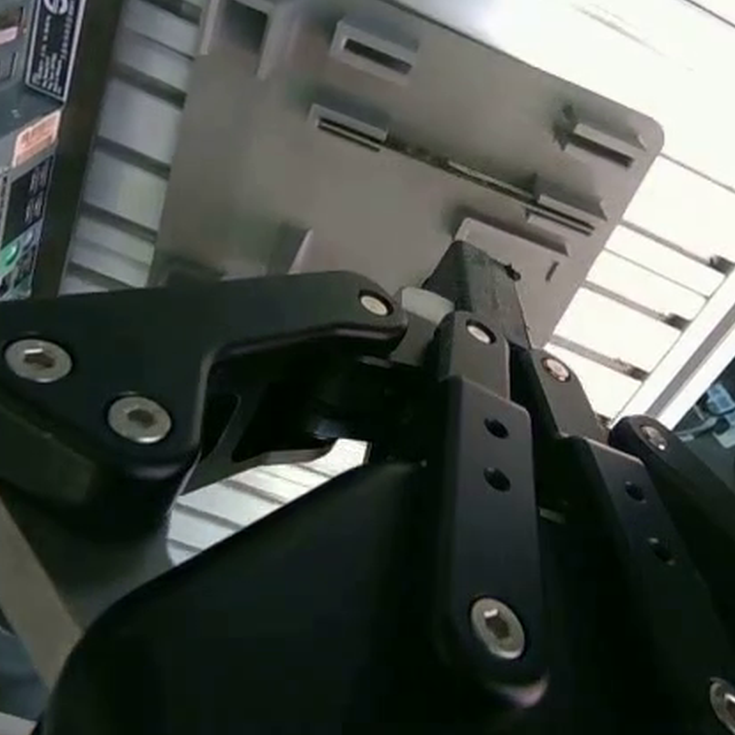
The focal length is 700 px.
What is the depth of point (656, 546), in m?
0.09
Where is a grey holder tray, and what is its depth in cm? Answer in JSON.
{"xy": [358, 139], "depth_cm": 31.5}
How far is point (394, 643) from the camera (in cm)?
6.7
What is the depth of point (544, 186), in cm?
33.1
